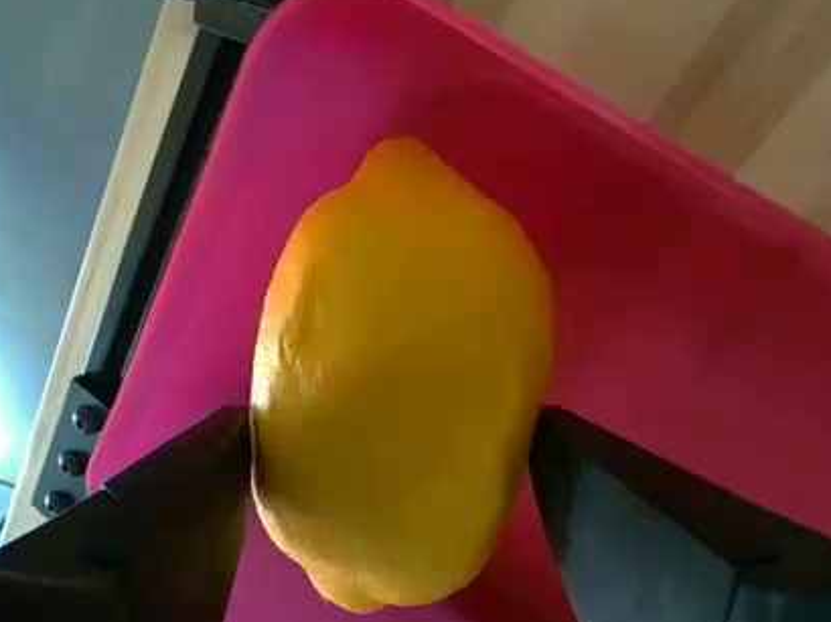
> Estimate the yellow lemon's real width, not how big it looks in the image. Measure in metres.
About 0.041 m
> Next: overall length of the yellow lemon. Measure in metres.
About 0.067 m
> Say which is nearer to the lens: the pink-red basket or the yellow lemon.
The yellow lemon
